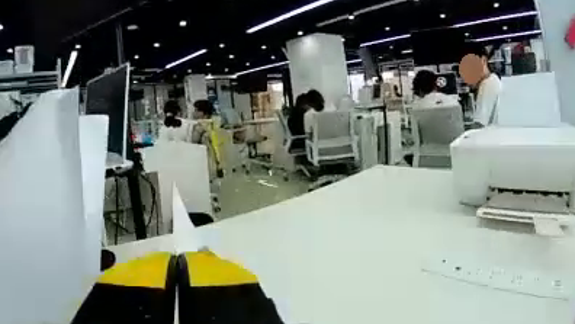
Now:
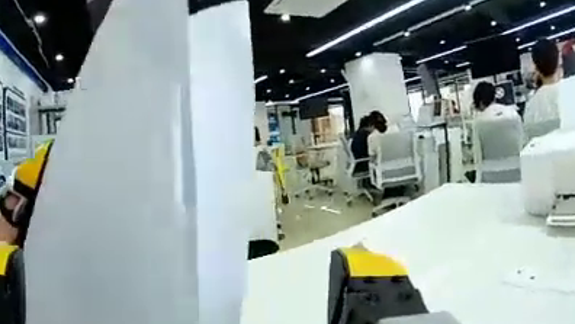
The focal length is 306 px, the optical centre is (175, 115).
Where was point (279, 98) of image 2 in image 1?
[218, 71]
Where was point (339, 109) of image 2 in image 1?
[278, 85]
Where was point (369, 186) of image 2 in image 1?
[306, 163]
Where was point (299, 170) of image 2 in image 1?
[236, 144]
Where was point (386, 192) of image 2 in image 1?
[323, 169]
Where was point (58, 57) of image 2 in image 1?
out of view
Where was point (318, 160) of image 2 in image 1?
[256, 135]
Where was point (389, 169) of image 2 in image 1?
[326, 147]
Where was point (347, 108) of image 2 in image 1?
[287, 85]
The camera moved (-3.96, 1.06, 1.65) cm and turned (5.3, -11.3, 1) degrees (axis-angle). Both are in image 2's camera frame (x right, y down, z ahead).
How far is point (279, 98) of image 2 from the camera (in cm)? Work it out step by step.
Match in image 1: (218, 71)
Lens distortion: small
With the camera's turn undone = (218, 71) rotated by (-5.3, 11.3, -1) degrees = (281, 97)
Disparity in x = 281 - 279 = 2 px, too small to triangulate
Depth by eye ~ 525.7 cm
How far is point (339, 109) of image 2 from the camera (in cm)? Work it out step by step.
Match in image 1: (278, 85)
Lens distortion: too large to triangulate
Depth by eye ~ 520.2 cm
